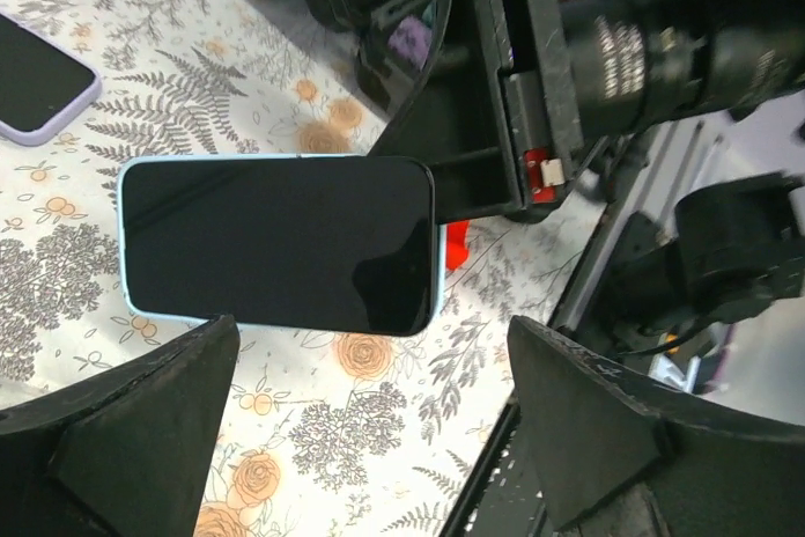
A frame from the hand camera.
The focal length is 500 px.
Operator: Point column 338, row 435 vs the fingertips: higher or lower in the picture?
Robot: Point column 338, row 435 is lower in the picture.
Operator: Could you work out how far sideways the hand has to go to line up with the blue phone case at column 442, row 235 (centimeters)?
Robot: Taken left-right from the claw, the blue phone case at column 442, row 235 is located 2.9 cm to the right.
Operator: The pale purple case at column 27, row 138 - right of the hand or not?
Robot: No.
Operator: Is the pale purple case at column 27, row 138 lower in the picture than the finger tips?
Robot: No.
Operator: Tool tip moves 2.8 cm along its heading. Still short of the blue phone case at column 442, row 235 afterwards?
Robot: Yes.
